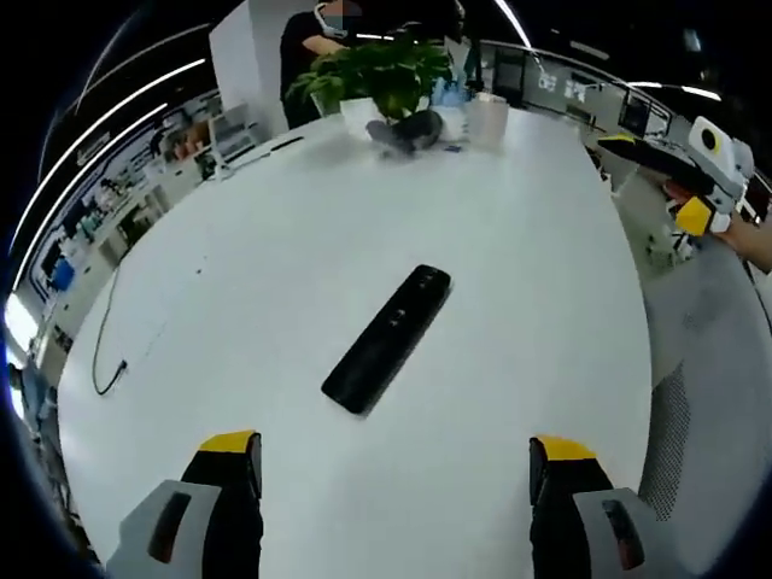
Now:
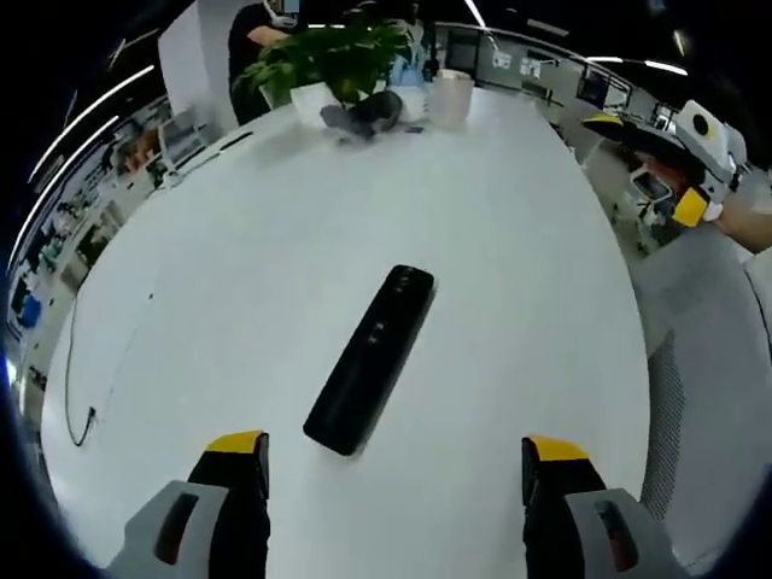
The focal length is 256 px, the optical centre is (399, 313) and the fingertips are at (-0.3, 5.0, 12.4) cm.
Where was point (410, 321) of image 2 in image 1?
[426, 312]
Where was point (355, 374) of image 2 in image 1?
[372, 347]
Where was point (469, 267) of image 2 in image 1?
[486, 273]
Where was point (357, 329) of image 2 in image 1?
[380, 312]
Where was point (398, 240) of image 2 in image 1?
[426, 245]
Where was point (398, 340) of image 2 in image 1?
[413, 326]
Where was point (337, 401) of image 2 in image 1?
[354, 366]
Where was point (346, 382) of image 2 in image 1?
[364, 353]
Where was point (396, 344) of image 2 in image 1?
[410, 329]
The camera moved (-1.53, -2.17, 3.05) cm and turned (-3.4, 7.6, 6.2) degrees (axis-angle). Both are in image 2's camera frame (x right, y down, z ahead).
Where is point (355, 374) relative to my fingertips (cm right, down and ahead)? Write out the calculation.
Same point in image 1: (372, 347)
Lens distortion: small
Corrected for the turn = (372, 347) rotated by (3.4, -7.6, -6.2) degrees = (340, 337)
Shift in y = 337 − 374 = -37 px
Pixels from centre = 337 − 313 = 24 px
Depth = (focal length × move down − pixels from centre × move ahead) ÷ shift = (256 × (-2.17) − 24 × 3.05) ÷ (-37) = (-555.52 − 73.2) ÷ (-37) = -628.72 ÷ (-37) = 17.0 cm
Right of the camera ≈ -3.0 cm
Down from the camera ≈ 4.2 cm
Offset = (right, down, depth) − fingertips = (-3.0, 4.2, 17.0) − (-0.3, 5.0, 12.4) = (-2.7, -0.8, 4.6) cm
Is that point where the fingertips would close? no
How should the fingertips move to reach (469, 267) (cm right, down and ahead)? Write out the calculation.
Same point in image 1: (486, 273)
Lens distortion: small
Corrected for the turn = (486, 273) rotated by (3.4, -7.6, -6.2) degrees = (445, 252)
Shift in x = 445 − 469 = -24 px
Pixels from centre = 445 − 399 = 46 px
Depth = (focal length × move right − pixels from centre × move ahead) ÷ shift = (256 × (-1.53) − 46 × 3.05) ÷ (-24) = (-391.68 − 140.3) ÷ (-24) = -531.98 ÷ (-24) = 22.2 cm
Right of the camera ≈ 6.4 cm
Down from the camera ≈ -4.2 cm
Offset = (right, down, depth) − fingertips = (6.4, -4.2, 22.2) − (-0.3, 5.0, 12.4) = (6.7, -9.2, 9.8) cm
Is that point where the fingertips would close? no
